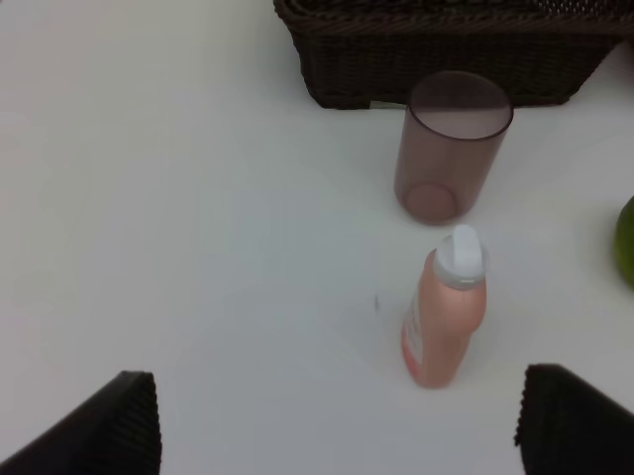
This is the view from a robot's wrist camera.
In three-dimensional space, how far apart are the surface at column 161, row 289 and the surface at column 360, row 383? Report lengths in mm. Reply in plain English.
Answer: About 154 millimetres apart.
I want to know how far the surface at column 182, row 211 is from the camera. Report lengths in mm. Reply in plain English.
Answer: I'd say 464 millimetres.
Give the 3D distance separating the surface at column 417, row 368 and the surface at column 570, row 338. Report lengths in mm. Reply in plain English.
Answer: Close to 121 millimetres.
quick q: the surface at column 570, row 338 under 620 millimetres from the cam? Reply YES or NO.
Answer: YES
